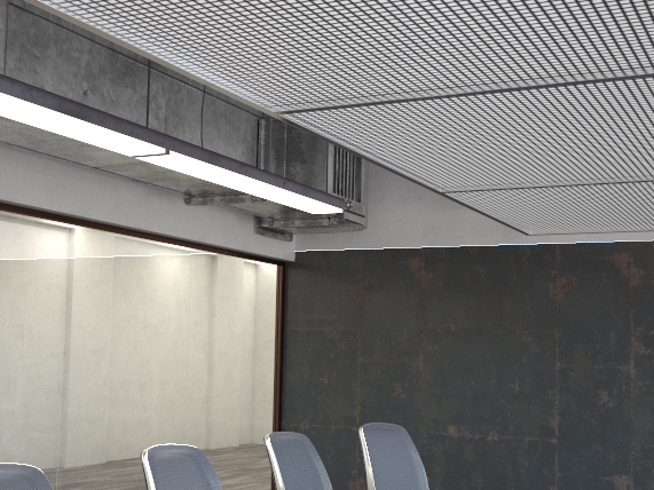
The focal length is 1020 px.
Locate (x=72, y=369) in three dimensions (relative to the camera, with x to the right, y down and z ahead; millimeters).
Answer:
(-1751, 855, 6906)

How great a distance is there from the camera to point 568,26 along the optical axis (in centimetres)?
246

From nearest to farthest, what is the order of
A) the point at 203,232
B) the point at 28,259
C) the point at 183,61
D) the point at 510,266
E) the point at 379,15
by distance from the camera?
the point at 379,15, the point at 183,61, the point at 28,259, the point at 203,232, the point at 510,266

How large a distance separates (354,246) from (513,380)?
75.5 inches

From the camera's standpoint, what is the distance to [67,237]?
6.90 metres

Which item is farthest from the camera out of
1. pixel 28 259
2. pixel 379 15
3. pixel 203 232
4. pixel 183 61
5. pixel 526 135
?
pixel 203 232

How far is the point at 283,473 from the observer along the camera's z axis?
176 inches

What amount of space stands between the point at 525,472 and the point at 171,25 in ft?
22.4

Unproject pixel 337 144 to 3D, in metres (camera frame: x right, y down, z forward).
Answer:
(0.04, -0.37, 3.73)

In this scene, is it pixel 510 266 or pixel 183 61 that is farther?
pixel 510 266

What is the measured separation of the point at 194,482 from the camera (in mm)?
3847

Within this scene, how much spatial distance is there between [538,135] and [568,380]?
5248 mm

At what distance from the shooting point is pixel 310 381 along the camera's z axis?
31.1 feet

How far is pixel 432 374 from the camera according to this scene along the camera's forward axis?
8.99 meters

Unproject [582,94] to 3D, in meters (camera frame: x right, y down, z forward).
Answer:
(0.76, -0.45, 3.06)

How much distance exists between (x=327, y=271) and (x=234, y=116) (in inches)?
116

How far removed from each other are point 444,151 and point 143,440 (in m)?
4.53

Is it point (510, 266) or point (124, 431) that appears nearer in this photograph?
point (124, 431)

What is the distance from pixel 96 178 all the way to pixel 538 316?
391 cm

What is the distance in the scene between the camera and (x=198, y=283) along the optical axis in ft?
27.5

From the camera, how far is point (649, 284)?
8291mm

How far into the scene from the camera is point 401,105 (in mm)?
3233

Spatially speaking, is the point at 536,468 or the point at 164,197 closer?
the point at 164,197
